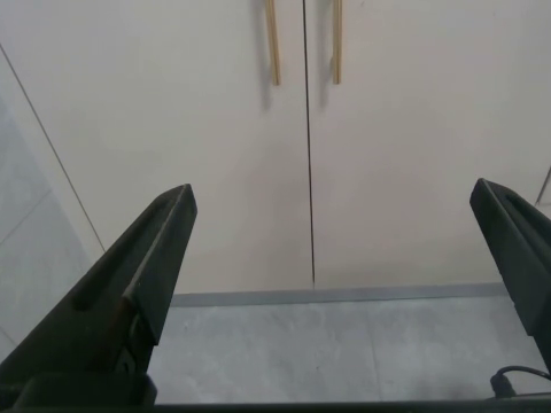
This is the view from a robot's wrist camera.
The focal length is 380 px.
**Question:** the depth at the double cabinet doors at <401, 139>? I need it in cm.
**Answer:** About 57.4 centimeters from the camera.

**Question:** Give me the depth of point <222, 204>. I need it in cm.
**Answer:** Around 67.5 centimeters.

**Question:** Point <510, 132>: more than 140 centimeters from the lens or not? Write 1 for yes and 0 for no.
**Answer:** 0

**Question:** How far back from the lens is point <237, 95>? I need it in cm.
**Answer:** Somewhere near 54.9 centimeters.

